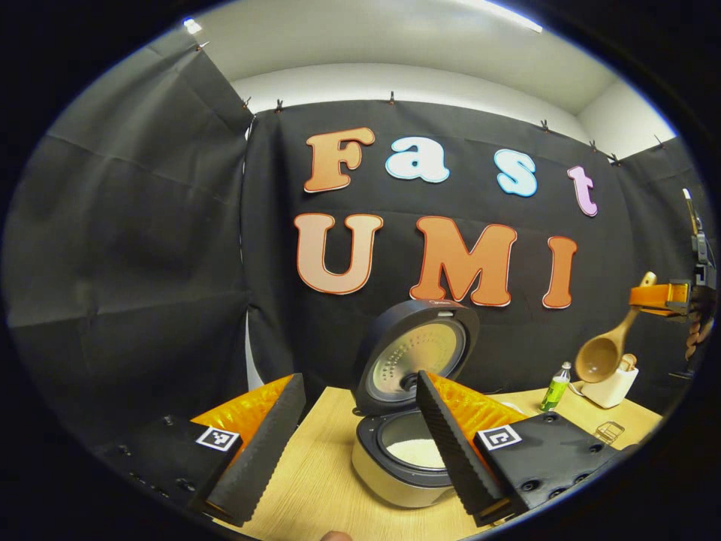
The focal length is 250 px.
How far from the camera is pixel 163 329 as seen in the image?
0.471 metres

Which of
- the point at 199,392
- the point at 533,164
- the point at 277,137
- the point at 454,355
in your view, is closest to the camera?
the point at 454,355

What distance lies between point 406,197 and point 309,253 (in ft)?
1.329

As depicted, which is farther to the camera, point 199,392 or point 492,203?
point 492,203

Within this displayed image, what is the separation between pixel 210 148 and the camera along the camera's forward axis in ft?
2.082

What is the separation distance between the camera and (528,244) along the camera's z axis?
0.706 metres

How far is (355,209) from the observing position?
0.802 m

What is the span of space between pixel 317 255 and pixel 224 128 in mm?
715

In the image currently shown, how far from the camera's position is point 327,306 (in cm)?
84.5

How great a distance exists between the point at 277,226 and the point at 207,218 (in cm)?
28.4

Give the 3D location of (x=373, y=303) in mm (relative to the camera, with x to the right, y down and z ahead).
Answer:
(45, 125, 801)

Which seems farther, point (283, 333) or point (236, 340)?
point (283, 333)

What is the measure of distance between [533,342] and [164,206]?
4.342 feet

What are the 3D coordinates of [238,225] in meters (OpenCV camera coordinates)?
(-0.492, -0.207, 0.866)

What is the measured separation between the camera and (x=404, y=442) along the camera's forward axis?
0.357 metres

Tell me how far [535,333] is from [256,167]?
52.71 inches

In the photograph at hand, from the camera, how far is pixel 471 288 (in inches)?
28.97

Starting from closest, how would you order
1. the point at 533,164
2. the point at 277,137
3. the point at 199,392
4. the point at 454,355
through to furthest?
the point at 454,355 → the point at 199,392 → the point at 533,164 → the point at 277,137

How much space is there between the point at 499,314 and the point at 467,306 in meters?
0.133

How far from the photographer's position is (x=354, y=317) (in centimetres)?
81.9

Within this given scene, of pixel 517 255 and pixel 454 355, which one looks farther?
pixel 517 255

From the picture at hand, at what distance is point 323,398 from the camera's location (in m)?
0.682

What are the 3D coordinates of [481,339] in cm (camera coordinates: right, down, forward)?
(42.4, 27.0, 73.0)
